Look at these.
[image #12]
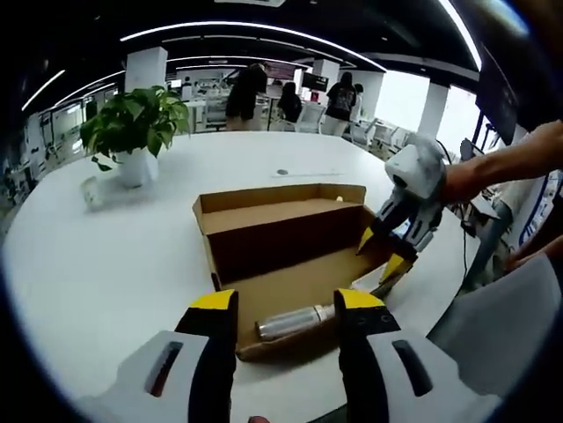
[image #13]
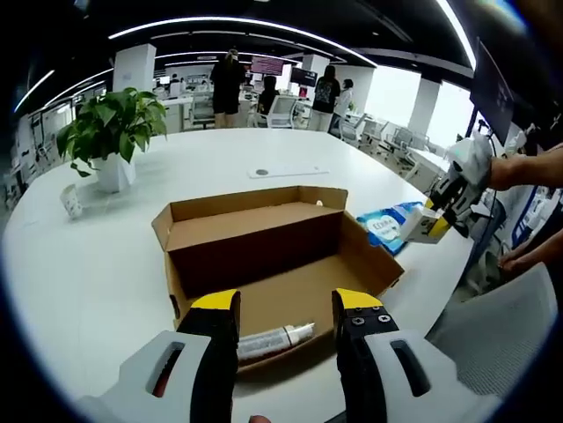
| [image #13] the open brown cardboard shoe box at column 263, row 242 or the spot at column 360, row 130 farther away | spot at column 360, row 130 |
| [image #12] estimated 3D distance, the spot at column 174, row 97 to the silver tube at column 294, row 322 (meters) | 0.646 |
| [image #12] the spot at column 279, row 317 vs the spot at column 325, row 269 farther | spot at column 325, row 269 |
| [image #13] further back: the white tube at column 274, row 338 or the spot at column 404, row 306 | spot at column 404, row 306 |
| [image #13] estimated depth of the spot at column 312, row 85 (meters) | 3.395 |
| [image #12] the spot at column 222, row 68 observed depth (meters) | 4.949 |
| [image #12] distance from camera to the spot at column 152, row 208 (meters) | 0.374 |
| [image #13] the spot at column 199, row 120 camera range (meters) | 2.538 |
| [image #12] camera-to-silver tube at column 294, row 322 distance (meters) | 0.205 |
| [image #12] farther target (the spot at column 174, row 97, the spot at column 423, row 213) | spot at column 174, row 97 |
